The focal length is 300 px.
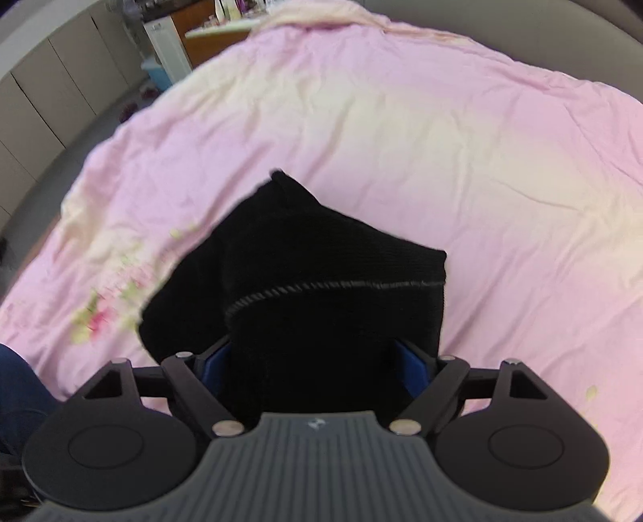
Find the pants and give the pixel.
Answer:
[322,281]

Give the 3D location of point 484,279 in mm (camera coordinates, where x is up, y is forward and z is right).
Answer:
(-8, 332, 196)

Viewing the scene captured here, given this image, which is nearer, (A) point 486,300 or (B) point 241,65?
(A) point 486,300

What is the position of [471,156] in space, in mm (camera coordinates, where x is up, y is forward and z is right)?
(179, 400, 228)

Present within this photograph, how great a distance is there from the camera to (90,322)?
35.4cm

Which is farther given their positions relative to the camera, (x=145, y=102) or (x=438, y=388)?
(x=145, y=102)

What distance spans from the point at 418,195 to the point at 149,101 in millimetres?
2892

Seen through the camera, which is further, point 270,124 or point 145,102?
point 145,102

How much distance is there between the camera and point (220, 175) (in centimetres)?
42.4

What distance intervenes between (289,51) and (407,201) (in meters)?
0.553

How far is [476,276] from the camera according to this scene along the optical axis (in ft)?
1.100

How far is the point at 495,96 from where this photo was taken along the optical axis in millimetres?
443

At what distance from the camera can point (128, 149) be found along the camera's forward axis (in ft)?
1.703

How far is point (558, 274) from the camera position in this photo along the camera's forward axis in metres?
0.306

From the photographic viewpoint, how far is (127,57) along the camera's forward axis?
2054 millimetres

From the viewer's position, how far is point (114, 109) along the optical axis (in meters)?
2.300

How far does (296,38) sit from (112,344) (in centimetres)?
82.8

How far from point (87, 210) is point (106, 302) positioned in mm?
232
